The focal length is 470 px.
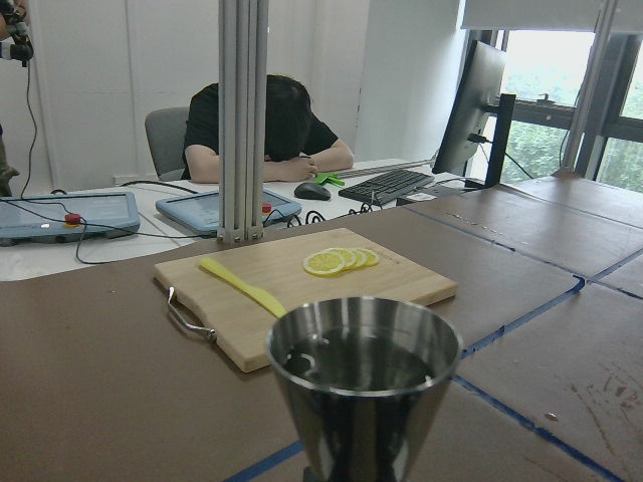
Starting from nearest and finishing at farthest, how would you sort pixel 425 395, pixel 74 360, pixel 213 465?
pixel 425 395 < pixel 213 465 < pixel 74 360

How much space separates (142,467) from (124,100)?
2.382 m

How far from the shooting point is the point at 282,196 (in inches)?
52.43

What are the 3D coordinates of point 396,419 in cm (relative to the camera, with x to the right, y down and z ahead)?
(2.6, 6.1, 16.3)

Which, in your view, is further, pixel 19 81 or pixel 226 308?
pixel 19 81

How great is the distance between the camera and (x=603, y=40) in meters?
1.308

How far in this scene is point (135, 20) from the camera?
2270 millimetres

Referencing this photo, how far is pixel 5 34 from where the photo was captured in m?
1.014

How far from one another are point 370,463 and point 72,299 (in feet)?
1.580

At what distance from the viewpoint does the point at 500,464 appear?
1.221 ft

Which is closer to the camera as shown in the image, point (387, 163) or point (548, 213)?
point (548, 213)

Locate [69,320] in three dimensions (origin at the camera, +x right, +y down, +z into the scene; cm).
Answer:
(-27.0, 8.3, 50.0)

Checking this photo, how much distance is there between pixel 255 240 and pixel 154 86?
2049 millimetres

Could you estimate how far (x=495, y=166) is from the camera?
4.358 ft

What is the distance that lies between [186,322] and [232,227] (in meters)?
0.232

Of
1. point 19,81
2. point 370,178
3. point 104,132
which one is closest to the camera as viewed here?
point 370,178

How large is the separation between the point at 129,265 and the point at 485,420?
0.476m

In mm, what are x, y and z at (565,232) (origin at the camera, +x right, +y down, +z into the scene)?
(488, -23, 938)

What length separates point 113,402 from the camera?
398 millimetres

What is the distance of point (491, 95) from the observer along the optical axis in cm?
133.5

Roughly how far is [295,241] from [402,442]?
0.554 m

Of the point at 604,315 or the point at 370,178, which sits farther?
the point at 370,178

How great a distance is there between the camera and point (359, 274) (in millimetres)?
630
